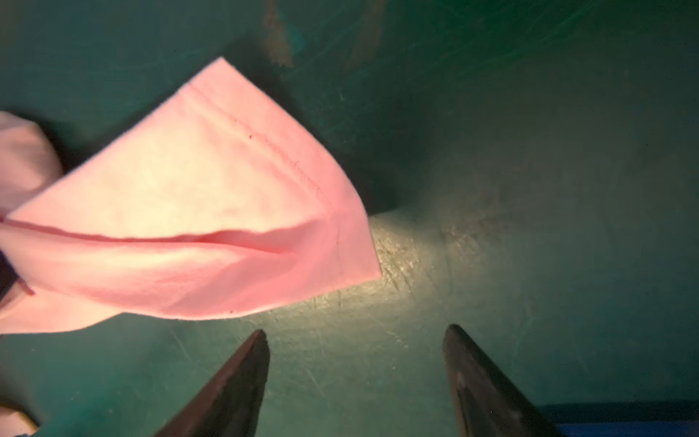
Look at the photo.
Is the surface at 385,392 less than 0.4 m from the camera?
Options: Yes | No
Yes
I'd like to know the distance between the surface at 73,75 and the surface at 612,405.
Options: 0.337 m | 0.216 m
0.337 m
What depth would a depth sensor at the camera report for the surface at 73,75?
Options: 0.069 m | 0.126 m
0.126 m
Checking: how far is the surface at 264,260 from the surface at 220,315?
Options: 0.042 m | 0.148 m | 0.097 m | 0.063 m
0.042 m
does the camera sit more than 0.18 m from the surface at 588,63
Options: No | Yes
No
